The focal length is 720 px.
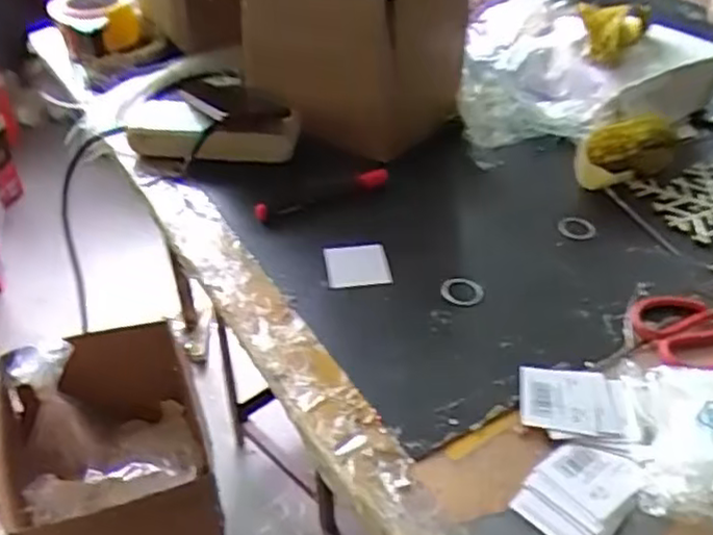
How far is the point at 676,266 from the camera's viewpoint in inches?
25.04

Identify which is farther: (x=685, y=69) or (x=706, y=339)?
(x=685, y=69)

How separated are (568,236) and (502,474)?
290mm

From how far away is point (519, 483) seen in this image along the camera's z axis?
18.42 inches

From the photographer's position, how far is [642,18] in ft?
2.97

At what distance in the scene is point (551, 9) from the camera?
0.85 meters

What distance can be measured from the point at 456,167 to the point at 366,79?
135 mm

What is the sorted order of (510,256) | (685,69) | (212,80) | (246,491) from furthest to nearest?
(246,491), (212,80), (685,69), (510,256)

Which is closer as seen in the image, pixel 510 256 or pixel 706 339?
pixel 706 339

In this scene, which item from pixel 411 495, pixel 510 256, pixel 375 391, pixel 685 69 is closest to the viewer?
pixel 411 495

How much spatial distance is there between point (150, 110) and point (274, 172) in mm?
182

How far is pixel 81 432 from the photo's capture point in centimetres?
102.6

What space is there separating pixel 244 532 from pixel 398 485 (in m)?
0.93

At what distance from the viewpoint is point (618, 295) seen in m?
0.61

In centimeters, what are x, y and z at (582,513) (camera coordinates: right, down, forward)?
(14.1, 15.4, 44.9)

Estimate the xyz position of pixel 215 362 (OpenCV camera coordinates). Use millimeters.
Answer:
(-294, 199, 1503)

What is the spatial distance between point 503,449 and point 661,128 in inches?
18.93

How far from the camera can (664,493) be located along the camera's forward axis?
1.485 feet

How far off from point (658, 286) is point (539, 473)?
0.748ft

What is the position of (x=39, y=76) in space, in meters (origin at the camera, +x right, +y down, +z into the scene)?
(-1.110, -0.668, 2.511)

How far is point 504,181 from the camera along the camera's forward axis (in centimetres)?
80.4

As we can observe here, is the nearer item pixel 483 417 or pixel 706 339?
pixel 483 417

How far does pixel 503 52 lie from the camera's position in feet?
2.61
